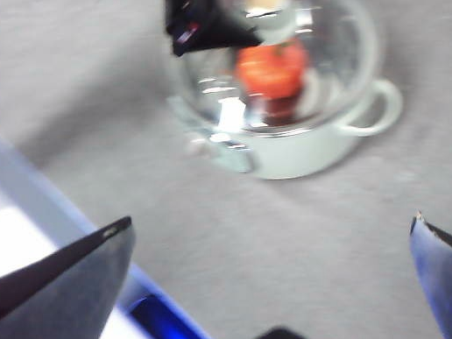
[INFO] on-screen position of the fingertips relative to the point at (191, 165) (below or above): Below.
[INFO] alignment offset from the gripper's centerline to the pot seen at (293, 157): 0.022 m right; 0.087 m down.
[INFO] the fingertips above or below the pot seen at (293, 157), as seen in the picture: Below.
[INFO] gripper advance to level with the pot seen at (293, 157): 0.277 m.
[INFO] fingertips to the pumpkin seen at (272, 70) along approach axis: 0.340 m.
